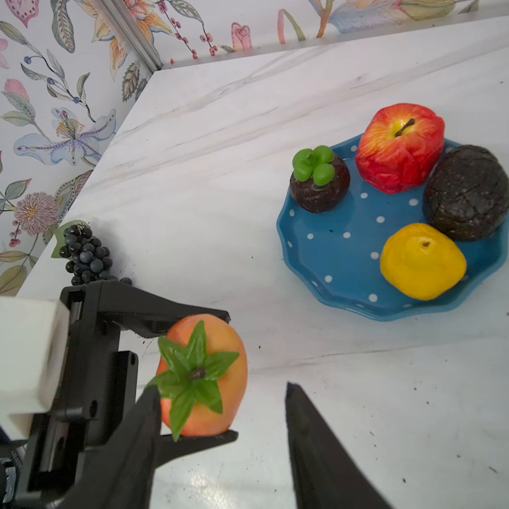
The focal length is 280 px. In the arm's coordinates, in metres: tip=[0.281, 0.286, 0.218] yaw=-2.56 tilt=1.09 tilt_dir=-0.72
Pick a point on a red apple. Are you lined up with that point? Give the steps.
Red apple: pixel (402, 140)
Spot straight below the gripper: (330, 424)
Gap right in the picture ≈ 0.111 m
Gap up in the picture ≈ 0.195 m
Picture right, in the arm's axes = (cos(yaw), sin(yaw)) = (cos(-2.56), sin(-2.56)) = (-0.836, -0.549)
Picture up, in the arm's axes = (-sin(yaw), cos(yaw)) = (0.549, -0.836)
Move = gap right × picture right + gap up × picture up = 0.111 × (-0.836, -0.549) + 0.195 × (0.549, -0.836) = (0.014, -0.224) m
New position = tip + move = (0.281, 0.286) + (0.014, -0.224) = (0.295, 0.062) m
Distance to move = √(0.014² + (-0.224)²) = 0.224 m
Lined up (within 0.02 m)? 0.224 ≥ 0.02, so no
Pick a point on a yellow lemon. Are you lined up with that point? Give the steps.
Yellow lemon: pixel (422, 258)
Spot straight below the gripper: (330, 424)
Gap right in the picture ≈ 0.097 m
Gap up in the picture ≈ 0.098 m
Picture right, in the arm's axes = (cos(yaw), sin(yaw)) = (cos(-2.56), sin(-2.56)) = (-0.836, -0.549)
Picture up, in the arm's axes = (-sin(yaw), cos(yaw)) = (0.549, -0.836)
Move = gap right × picture right + gap up × picture up = 0.097 × (-0.836, -0.549) + 0.098 × (0.549, -0.836) = (-0.027, -0.135) m
New position = tip + move = (0.281, 0.286) + (-0.027, -0.135) = (0.254, 0.151) m
Distance to move = √((-0.027)² + (-0.135)²) = 0.138 m
Lined up (within 0.02 m)? 0.138 ≥ 0.02, so no
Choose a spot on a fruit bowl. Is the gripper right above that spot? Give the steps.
Fruit bowl: pixel (334, 241)
Spot straight below the gripper: (330, 424)
Gap right in the picture ≈ 0.037 m
Gap up in the picture ≈ 0.159 m
Picture right, in the arm's axes = (cos(yaw), sin(yaw)) = (cos(-2.56), sin(-2.56)) = (-0.836, -0.549)
Picture up, in the arm's axes = (-sin(yaw), cos(yaw)) = (0.549, -0.836)
Move = gap right × picture right + gap up × picture up = 0.037 × (-0.836, -0.549) + 0.159 × (0.549, -0.836) = (0.056, -0.153) m
New position = tip + move = (0.281, 0.286) + (0.056, -0.153) = (0.337, 0.133) m
Distance to move = √(0.056² + (-0.153)²) = 0.163 m
Lined up (within 0.02 m)? 0.163 ≥ 0.02, so no
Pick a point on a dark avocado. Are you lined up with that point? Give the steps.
Dark avocado: pixel (467, 191)
Spot straight below the gripper: (330, 424)
Gap right in the picture ≈ 0.140 m
Gap up in the picture ≈ 0.140 m
Picture right, in the arm's axes = (cos(yaw), sin(yaw)) = (cos(-2.56), sin(-2.56)) = (-0.836, -0.549)
Picture up, in the arm's axes = (-sin(yaw), cos(yaw)) = (0.549, -0.836)
Move = gap right × picture right + gap up × picture up = 0.140 × (-0.836, -0.549) + 0.140 × (0.549, -0.836) = (-0.040, -0.194) m
New position = tip + move = (0.281, 0.286) + (-0.040, -0.194) = (0.241, 0.092) m
Distance to move = √((-0.040)² + (-0.194)²) = 0.198 m
Lined up (within 0.02 m)? 0.198 ≥ 0.02, so no
